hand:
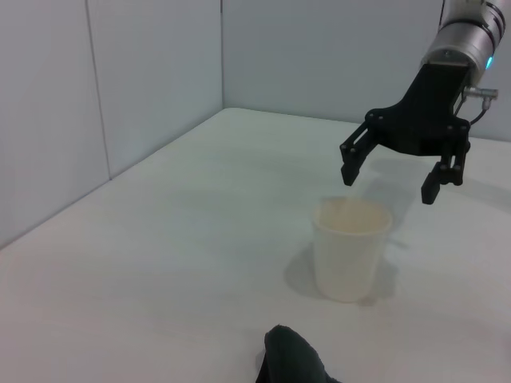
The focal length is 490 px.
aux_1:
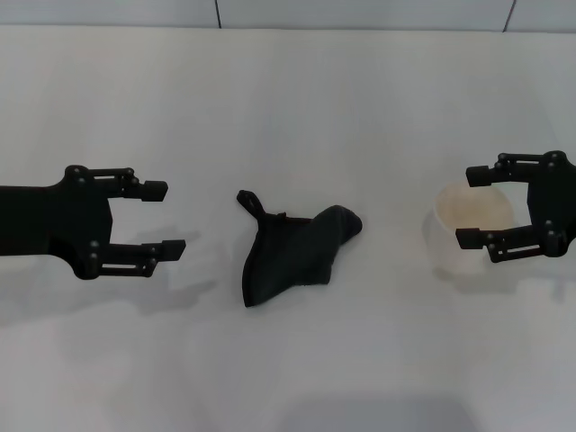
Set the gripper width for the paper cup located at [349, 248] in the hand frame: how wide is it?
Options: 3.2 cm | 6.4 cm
6.4 cm
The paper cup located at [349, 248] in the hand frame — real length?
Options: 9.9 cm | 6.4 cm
9.9 cm
